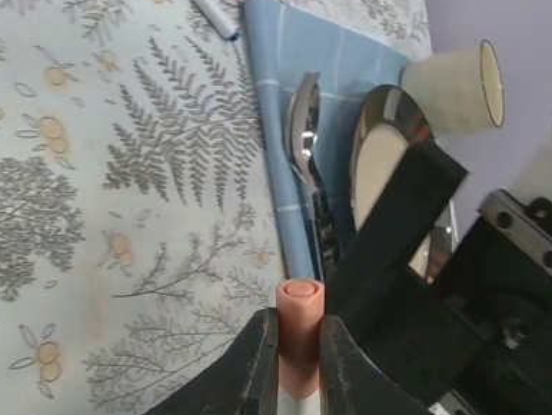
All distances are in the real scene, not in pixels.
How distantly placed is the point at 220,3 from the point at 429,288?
0.237 metres

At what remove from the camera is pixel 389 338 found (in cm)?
22.4

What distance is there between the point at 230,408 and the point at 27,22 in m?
0.221

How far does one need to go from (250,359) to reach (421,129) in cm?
47.9

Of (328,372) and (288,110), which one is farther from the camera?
(288,110)

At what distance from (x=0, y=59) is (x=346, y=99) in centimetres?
29.4

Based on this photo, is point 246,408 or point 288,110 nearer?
point 246,408

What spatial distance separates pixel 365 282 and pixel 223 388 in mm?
108

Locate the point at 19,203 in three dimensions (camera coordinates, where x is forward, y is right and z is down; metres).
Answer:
(0.232, -0.104, -0.001)

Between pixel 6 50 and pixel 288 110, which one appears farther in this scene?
pixel 288 110

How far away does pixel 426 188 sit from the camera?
0.185 m

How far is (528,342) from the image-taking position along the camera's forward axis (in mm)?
178

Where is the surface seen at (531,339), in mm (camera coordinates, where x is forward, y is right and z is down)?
(177, 84, 43)

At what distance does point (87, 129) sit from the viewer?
26.6cm

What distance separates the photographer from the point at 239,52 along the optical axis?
0.370 m

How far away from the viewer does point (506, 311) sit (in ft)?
0.646

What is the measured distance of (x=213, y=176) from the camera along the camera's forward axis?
0.333 meters

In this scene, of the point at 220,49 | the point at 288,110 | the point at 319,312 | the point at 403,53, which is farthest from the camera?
the point at 403,53

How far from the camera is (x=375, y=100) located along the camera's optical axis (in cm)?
47.2

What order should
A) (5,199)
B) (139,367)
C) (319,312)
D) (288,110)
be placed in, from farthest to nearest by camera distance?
(288,110) > (139,367) > (5,199) > (319,312)

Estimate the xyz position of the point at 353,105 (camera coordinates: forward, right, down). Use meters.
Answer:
(0.483, 0.067, -0.086)

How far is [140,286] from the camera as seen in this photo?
27.6 centimetres

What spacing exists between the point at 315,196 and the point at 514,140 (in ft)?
1.347
